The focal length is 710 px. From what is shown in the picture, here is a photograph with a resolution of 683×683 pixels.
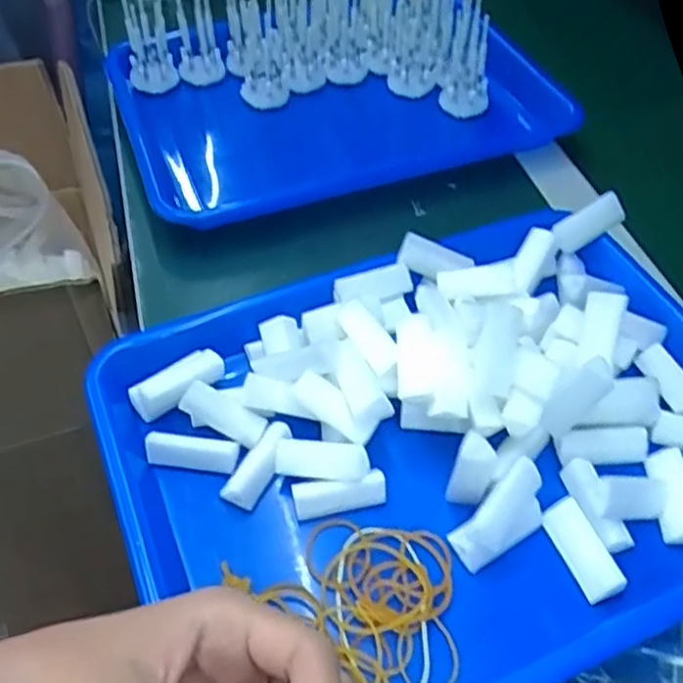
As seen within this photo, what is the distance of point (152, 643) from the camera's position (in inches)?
8.61

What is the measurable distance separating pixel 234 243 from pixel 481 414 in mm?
226

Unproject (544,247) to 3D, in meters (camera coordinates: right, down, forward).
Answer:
(0.128, -0.060, 0.448)

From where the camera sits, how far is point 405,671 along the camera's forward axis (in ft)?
1.012

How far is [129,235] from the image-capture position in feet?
1.684

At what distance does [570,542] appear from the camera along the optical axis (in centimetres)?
33.9

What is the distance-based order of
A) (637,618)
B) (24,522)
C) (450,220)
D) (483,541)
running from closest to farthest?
(637,618)
(483,541)
(450,220)
(24,522)

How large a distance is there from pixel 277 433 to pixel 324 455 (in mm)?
27

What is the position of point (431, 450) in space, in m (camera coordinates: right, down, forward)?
(0.050, 0.061, 0.395)

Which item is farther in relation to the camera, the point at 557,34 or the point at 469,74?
the point at 557,34

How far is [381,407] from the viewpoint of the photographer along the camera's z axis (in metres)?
0.347

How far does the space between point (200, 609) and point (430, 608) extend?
0.425 ft

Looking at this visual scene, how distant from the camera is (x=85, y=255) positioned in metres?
0.788

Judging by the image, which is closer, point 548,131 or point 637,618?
point 637,618

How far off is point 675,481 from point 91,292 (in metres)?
0.418

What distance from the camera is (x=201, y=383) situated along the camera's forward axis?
0.374 m

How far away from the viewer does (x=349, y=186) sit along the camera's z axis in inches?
20.26

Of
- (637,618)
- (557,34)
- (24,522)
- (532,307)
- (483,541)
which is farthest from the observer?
(557,34)

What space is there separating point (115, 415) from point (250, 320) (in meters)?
0.089

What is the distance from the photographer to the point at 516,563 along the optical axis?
0.341 m

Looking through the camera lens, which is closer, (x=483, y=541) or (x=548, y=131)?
(x=483, y=541)

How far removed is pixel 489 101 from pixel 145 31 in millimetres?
286

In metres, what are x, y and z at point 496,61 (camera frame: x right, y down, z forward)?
(0.120, -0.216, 0.547)
